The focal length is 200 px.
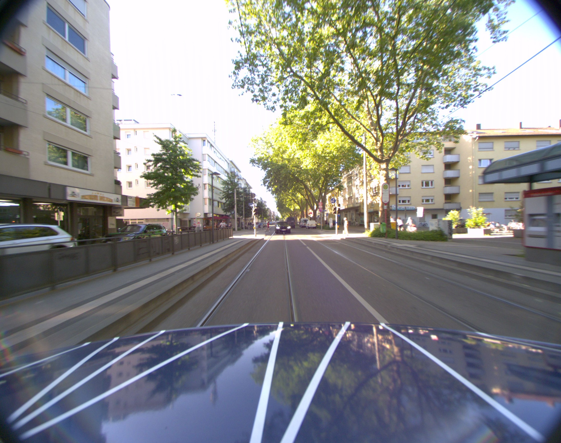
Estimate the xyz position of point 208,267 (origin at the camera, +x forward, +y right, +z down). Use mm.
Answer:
(6066, -2242, 1363)

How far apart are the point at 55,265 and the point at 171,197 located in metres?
13.9

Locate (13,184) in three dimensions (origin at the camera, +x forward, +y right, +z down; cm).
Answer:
(862, -1171, -172)

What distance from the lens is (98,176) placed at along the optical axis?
47.2 feet

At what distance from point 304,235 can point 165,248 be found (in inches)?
660

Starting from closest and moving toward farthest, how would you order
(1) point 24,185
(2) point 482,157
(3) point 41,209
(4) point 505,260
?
(4) point 505,260 < (1) point 24,185 < (3) point 41,209 < (2) point 482,157

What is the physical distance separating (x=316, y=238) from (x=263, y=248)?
27.2 ft

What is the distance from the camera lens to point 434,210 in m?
33.4

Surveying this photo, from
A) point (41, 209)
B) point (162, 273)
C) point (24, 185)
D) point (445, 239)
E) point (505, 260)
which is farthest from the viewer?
point (41, 209)

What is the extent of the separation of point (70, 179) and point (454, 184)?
1948 inches

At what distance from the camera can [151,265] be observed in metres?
6.81

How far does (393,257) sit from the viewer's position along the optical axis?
27.8 feet

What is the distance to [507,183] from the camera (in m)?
5.12

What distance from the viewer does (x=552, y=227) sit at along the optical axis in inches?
192

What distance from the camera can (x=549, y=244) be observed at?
4.96m

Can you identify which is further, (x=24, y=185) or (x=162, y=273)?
(x=24, y=185)

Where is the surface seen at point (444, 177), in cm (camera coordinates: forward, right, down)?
(3425, 2831, -809)

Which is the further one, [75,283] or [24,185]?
[24,185]

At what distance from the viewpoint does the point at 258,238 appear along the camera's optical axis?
1875 cm

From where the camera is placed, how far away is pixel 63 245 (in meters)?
7.83

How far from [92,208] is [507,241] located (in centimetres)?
3020

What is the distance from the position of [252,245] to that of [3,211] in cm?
1706

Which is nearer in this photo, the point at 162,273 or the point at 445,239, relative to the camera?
the point at 162,273
